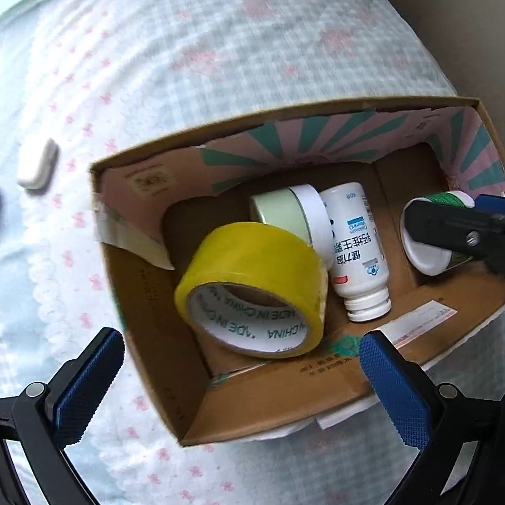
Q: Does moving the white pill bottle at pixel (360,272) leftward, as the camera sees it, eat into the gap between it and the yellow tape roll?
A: Yes
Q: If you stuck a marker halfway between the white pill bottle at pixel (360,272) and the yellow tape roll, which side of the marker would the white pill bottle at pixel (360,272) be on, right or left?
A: Right
